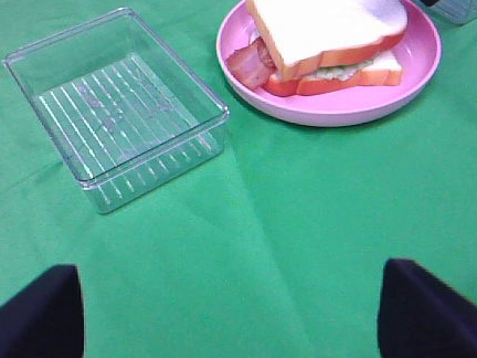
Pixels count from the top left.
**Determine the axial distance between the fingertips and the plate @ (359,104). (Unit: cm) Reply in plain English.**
The plate @ (359,104) lies ahead of the gripper tips, along the gripper axis, by 38.2 centimeters.

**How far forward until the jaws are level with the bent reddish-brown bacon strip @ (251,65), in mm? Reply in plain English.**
The gripper's remaining advance to be level with the bent reddish-brown bacon strip @ (251,65) is 403 millimeters.

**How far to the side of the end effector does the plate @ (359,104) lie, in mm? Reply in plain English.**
Measured left/right from the fingertips, the plate @ (359,104) sits 125 millimeters to the right.

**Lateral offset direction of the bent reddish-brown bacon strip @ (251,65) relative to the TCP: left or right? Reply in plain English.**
In this image, the bent reddish-brown bacon strip @ (251,65) sits on the gripper's right.

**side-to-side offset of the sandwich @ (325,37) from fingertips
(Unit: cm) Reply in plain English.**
For the fingers to line up with the sandwich @ (325,37), the hand should shift 9.3 centimeters to the right.

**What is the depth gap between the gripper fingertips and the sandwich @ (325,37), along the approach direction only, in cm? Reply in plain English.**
The forward offset of the sandwich @ (325,37) from the gripper's fingertips along the gripper's pointing direction is 39.6 centimeters.

